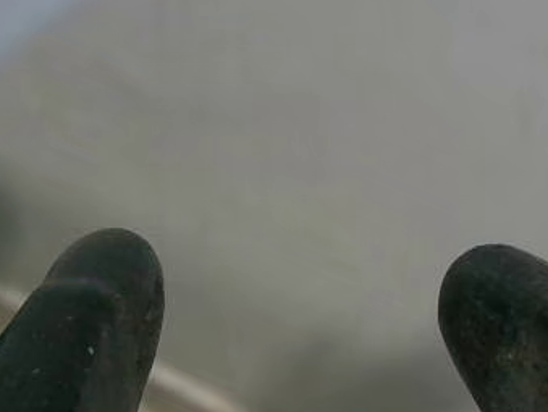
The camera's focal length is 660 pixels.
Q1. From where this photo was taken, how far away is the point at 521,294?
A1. 8.3 cm

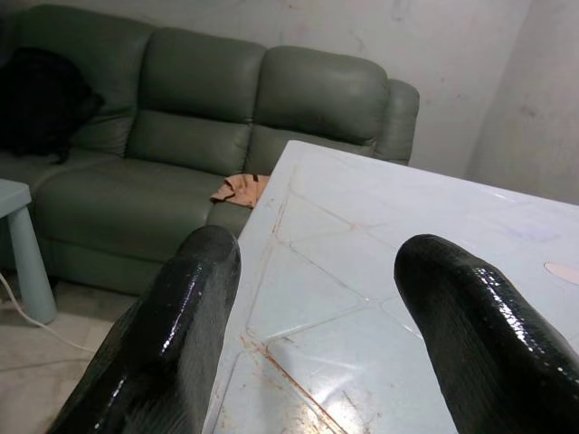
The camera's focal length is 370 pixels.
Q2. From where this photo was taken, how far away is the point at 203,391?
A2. 7.1 cm

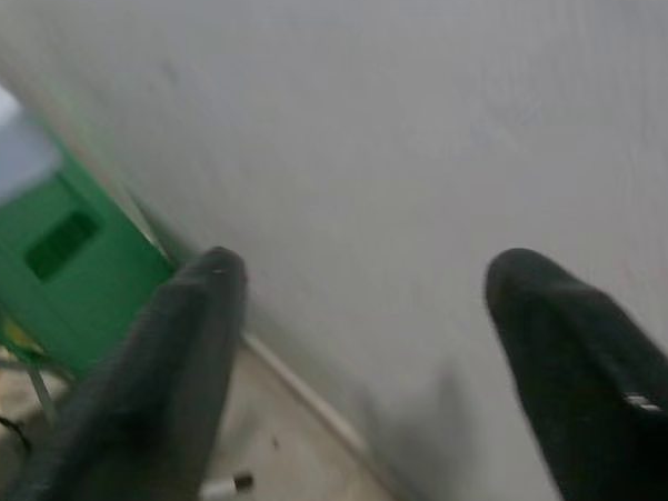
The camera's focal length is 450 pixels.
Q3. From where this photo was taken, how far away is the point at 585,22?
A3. 12.5 cm

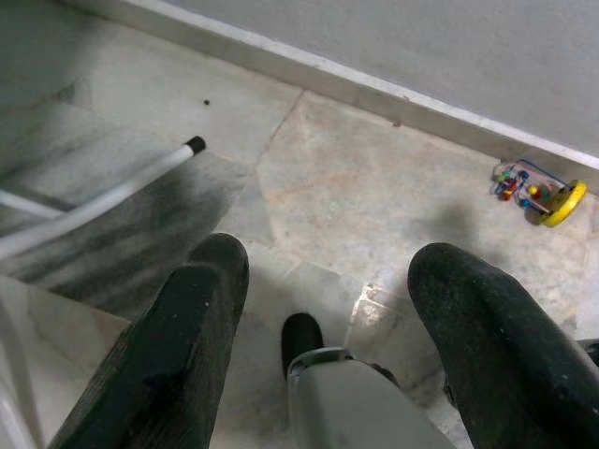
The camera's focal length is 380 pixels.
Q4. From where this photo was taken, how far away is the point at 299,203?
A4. 66.3 cm

